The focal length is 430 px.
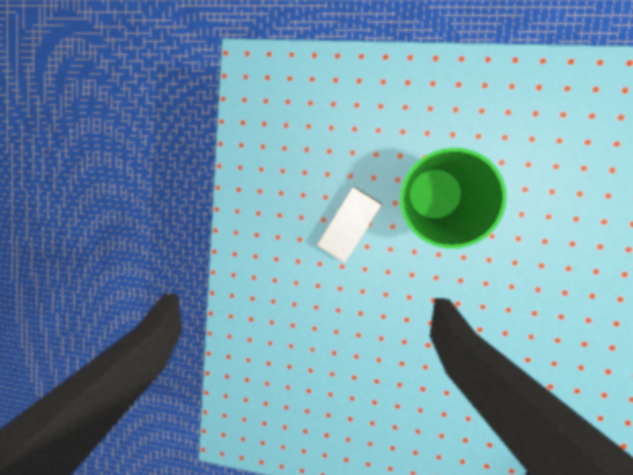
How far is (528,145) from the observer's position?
1.398 feet

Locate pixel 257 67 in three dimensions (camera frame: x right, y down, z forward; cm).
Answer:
(-6.5, -18.7, 45.3)

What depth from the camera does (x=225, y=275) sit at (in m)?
0.492

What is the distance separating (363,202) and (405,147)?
0.077 m

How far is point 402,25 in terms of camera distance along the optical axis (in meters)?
1.014

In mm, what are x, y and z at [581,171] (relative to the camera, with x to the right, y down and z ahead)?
(255, -65, 423)

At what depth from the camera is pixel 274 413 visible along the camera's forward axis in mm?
506

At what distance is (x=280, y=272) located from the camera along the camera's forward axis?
0.481 meters

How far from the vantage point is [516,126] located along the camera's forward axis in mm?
425

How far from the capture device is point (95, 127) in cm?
116.6

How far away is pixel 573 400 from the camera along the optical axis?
1.489ft

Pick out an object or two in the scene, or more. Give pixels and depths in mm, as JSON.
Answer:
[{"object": "cup", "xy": [453, 197], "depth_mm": 439}, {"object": "block", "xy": [349, 223], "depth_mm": 428}]
